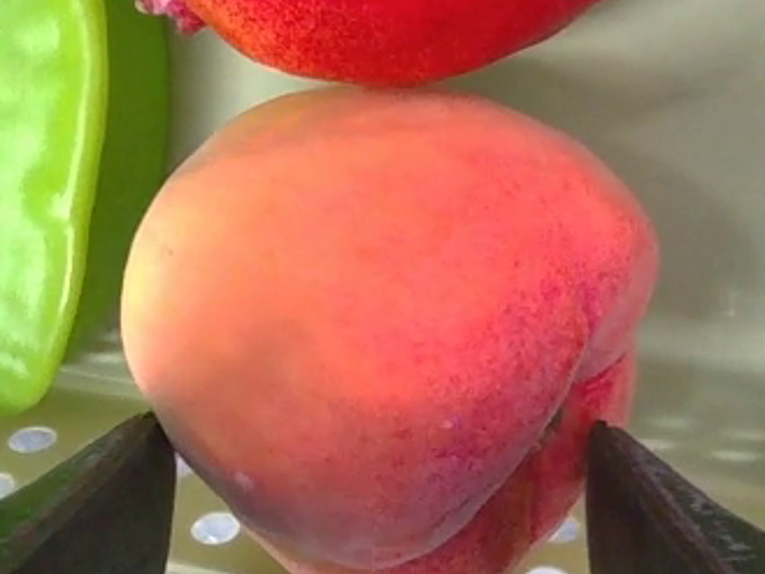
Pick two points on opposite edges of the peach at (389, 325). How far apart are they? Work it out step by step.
Physical span: about 6.4 cm
Opposite edges: (223, 500), (567, 140)
Span in the image = sqrt((567 - 223)^2 + (500 - 140)^2) = 498 px
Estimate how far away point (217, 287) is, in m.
0.123
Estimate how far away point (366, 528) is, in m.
0.125
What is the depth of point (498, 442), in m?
0.125
